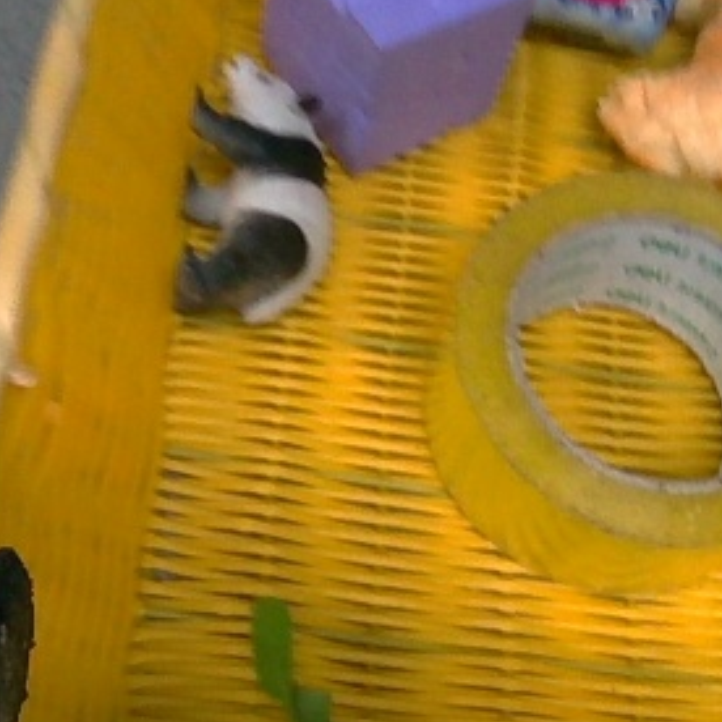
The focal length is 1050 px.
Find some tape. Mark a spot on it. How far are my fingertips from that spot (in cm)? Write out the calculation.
Where the fingertips would meet: at (468, 592), depth ≈ 10.2 cm
Tape: at (668, 249), depth ≈ 29.7 cm
Ahead = object depth - fingertip depth = 29.7 - 10.2 = 19.5 cm
Right of the fingertips ≈ 7.7 cm
Down from the fingertips ≈ -6.2 cm
Distance = √(ahead² + right² + down²) = √(19.5² + 7.7² + (-6.2)²) = 21.9 cm
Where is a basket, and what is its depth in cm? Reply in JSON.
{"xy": [181, 466], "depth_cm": 29.2}
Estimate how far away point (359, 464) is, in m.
0.30
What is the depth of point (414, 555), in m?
0.29
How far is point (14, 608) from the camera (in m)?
0.10
